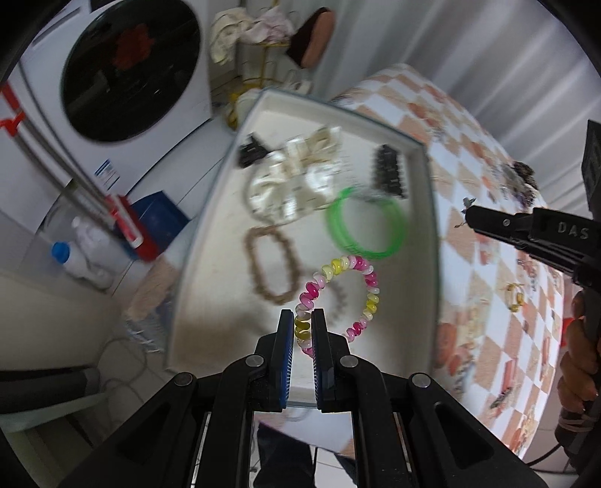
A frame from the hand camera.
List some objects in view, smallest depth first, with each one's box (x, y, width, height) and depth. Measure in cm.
- white tray: [167, 89, 272, 315], 16.9 cm
- cream satin scrunchie: [247, 127, 95, 98], 17.7 cm
- green coiled bracelet: [326, 187, 80, 74], 21.0 cm
- red bottle: [107, 195, 53, 67], 53.2 cm

